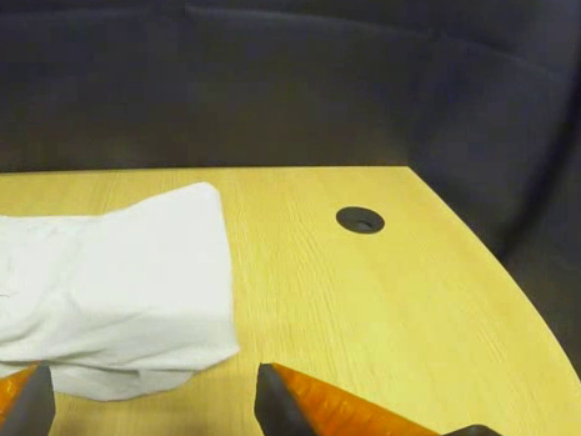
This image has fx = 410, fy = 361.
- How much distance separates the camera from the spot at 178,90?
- 416 millimetres
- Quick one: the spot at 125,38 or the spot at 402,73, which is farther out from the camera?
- the spot at 402,73
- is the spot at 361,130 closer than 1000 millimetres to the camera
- yep
